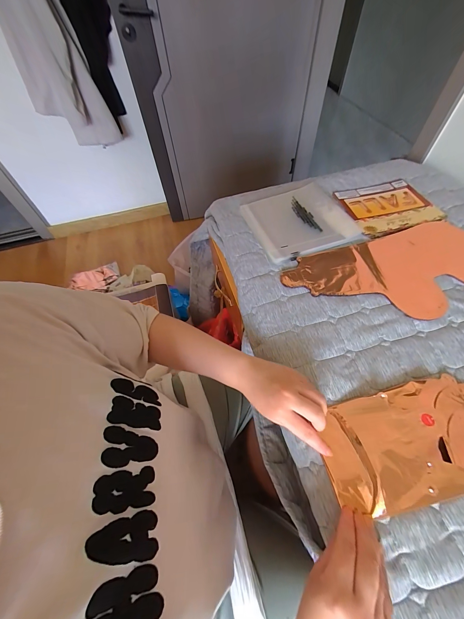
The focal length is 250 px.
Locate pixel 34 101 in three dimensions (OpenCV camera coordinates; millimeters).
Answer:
(-809, -849, 1008)

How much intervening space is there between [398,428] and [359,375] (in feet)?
0.266

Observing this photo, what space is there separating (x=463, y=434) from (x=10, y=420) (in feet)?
1.612

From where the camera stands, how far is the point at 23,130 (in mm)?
1115

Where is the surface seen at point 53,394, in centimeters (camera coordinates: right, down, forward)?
(-15.0, 7.2, 20.8)

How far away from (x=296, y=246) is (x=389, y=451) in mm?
378

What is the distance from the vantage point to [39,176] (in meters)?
1.300

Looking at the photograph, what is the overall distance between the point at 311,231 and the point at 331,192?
0.163m

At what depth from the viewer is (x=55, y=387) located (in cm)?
21.1

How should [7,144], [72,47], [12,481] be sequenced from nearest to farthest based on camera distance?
[12,481] < [72,47] < [7,144]

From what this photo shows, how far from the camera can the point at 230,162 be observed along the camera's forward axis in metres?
1.370

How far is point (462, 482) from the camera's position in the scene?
295 mm

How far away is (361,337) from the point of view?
1.356 ft

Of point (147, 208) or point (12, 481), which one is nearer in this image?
point (12, 481)

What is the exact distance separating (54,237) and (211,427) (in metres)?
1.593

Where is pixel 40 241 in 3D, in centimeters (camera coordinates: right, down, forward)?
(-117.0, -41.4, 150.9)

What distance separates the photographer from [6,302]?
0.705 feet

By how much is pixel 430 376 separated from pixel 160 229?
1497mm

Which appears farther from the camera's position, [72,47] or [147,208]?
[147,208]

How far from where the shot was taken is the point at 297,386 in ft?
1.102

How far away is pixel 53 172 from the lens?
1304 millimetres

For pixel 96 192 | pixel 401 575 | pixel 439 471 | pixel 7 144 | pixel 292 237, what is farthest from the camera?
pixel 96 192
